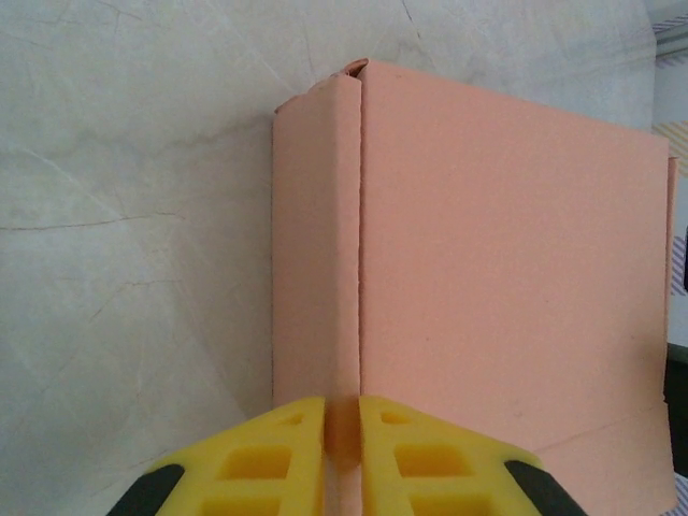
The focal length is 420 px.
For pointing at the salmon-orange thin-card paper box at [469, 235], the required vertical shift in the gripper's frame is up.
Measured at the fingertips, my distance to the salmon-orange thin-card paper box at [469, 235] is 5 cm.
